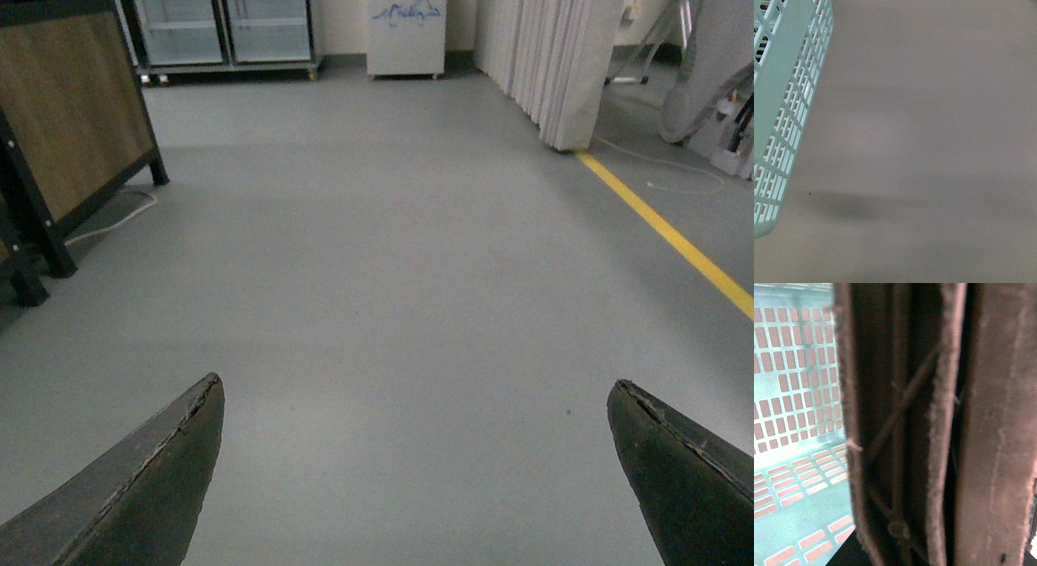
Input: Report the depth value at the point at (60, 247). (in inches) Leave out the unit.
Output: 48.3
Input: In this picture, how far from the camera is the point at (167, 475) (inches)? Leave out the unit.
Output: 3.0
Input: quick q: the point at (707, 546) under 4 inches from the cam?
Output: yes
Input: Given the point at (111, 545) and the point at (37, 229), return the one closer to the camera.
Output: point at (111, 545)
